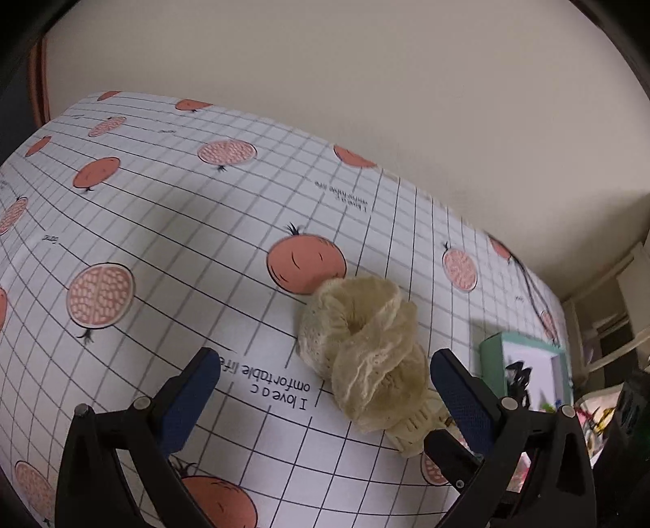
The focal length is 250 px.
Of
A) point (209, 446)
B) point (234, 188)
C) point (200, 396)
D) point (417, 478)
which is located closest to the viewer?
point (200, 396)

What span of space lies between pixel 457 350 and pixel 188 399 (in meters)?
0.237

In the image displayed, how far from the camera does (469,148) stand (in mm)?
299

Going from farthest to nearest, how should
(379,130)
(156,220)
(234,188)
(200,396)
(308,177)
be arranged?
(379,130) → (308,177) → (234,188) → (156,220) → (200,396)

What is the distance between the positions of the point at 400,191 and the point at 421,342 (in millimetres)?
212

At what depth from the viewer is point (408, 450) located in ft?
0.461

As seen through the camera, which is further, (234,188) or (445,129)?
(445,129)

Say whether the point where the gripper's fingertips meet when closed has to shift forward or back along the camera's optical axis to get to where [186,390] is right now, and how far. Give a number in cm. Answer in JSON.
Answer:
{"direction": "back", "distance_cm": 5.8}

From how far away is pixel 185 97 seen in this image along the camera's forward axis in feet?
1.057

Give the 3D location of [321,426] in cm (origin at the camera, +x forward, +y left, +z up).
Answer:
(15.1, 0.2, -10.2)

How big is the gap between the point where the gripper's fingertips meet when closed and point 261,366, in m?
0.058

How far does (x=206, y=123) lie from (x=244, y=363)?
0.329 meters

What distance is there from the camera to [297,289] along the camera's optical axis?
19.9 centimetres

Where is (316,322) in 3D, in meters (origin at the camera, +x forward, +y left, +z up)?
(0.169, 0.005, -0.030)

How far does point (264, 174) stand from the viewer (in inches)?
10.06

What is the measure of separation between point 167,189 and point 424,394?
29.6 cm

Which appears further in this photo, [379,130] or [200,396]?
[379,130]

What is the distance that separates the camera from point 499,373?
0.626 feet

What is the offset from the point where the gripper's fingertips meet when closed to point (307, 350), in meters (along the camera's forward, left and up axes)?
(0.037, 0.011, -0.014)

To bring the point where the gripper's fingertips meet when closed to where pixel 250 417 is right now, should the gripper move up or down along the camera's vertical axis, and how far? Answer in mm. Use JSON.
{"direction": "down", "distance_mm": 55}

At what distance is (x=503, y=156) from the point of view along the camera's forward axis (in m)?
0.285

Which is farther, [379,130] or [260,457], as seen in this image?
[379,130]

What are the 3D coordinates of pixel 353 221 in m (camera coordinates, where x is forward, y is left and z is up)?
(0.259, -0.032, 0.061)

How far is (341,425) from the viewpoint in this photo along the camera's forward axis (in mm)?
155

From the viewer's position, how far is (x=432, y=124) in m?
0.293

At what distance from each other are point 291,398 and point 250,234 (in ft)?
0.457
